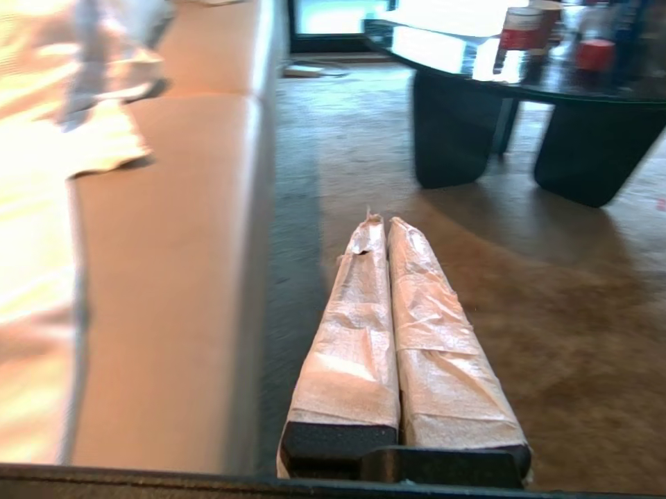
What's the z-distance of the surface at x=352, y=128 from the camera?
about 1648 millimeters
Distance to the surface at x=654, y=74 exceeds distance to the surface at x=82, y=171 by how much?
about 323 millimeters
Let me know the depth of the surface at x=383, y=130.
about 1639 millimeters
